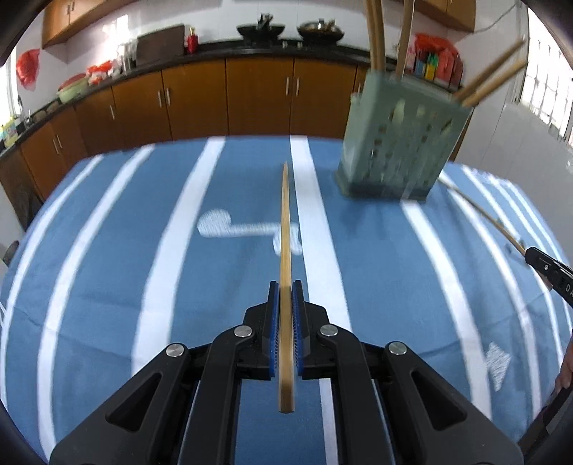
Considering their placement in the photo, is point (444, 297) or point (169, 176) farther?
point (169, 176)

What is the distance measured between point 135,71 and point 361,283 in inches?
58.79

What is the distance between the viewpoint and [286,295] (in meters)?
0.12

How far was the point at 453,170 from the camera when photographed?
350 millimetres

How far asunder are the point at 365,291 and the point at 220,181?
199 mm

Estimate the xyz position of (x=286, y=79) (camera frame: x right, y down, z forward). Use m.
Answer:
(0.002, -0.867, 1.035)

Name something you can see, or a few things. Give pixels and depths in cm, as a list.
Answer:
- wooden chopstick [285,243]: 15.0 cm
- blue striped tablecloth [107,250]: 17.2 cm

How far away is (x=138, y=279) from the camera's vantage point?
15.7cm

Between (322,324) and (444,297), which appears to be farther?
(444,297)

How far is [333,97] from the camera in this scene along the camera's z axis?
114.1 cm

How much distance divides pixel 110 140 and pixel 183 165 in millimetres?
1435

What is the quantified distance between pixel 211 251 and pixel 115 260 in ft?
0.34

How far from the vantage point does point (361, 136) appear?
0.19m

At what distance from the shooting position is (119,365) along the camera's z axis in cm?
10.5

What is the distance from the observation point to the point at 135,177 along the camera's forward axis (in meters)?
0.26

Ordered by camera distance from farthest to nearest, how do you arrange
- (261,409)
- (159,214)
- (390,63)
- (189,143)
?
(390,63)
(189,143)
(159,214)
(261,409)

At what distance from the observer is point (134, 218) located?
8.06 inches

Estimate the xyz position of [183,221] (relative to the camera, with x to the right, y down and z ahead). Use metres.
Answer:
(-0.103, -0.011, 0.206)
